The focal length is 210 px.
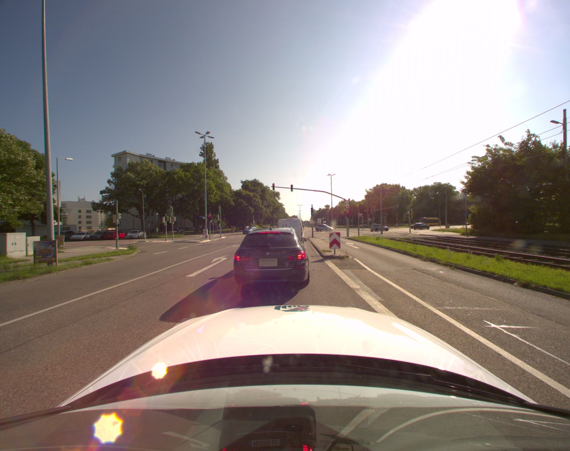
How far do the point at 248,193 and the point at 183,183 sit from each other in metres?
17.1

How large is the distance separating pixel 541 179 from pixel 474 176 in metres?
6.63

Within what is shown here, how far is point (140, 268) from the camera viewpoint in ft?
27.5

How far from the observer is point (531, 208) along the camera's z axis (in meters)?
21.5

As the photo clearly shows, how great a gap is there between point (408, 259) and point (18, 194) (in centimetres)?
3082

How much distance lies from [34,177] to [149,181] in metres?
25.7

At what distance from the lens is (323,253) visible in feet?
33.2

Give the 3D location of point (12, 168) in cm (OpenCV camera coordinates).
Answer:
(-2426, -480, 1872)

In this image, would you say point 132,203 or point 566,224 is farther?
point 132,203

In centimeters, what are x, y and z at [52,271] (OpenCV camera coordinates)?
(-896, 178, 806)

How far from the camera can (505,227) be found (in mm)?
24580

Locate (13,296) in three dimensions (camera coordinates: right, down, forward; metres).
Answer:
(-6.97, 1.80, 5.39)

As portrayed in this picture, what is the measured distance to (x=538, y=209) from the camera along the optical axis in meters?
20.1

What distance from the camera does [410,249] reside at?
38.2 ft

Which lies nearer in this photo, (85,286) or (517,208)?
(85,286)

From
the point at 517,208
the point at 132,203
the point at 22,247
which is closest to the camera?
the point at 22,247

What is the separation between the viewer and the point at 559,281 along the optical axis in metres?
5.07

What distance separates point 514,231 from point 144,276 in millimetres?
33158

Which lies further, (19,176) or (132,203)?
(132,203)

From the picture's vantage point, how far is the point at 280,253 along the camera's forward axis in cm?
465

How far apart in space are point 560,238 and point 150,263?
29808 millimetres

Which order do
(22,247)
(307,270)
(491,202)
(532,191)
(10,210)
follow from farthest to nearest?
(491,202), (532,191), (10,210), (22,247), (307,270)

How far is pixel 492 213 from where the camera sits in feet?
83.0
